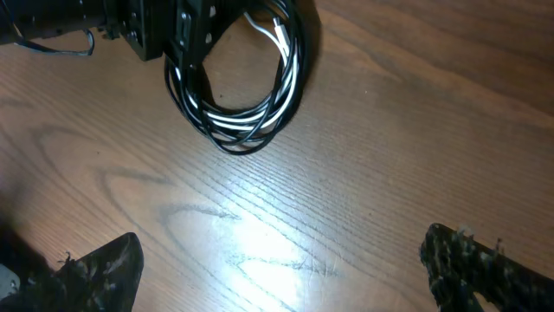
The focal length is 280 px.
- I want to know how far the point at (122, 217) is from the camera. Roughly is fine.
- The point at (122, 217) has a depth from the camera of 0.33 m.
- distance the point at (193, 98) and the point at (183, 38)
Roughly is fine.
- Measured point to point, the point at (193, 98) and the point at (183, 38) are 0.09 m apart.
- I want to know how far the point at (384, 202) is from the camera. Roughly is fine.
- The camera is separated from the point at (384, 202) by 0.25 m.
- Camera-to-point at (417, 259) range? Roughly is fine.
- From the lens, the point at (417, 259) is about 0.24 m away.
- Which is nearest the camera out of the point at (139, 160) and the point at (186, 76)?
- Measured from the camera, the closer of the point at (139, 160) and the point at (186, 76) is the point at (186, 76).
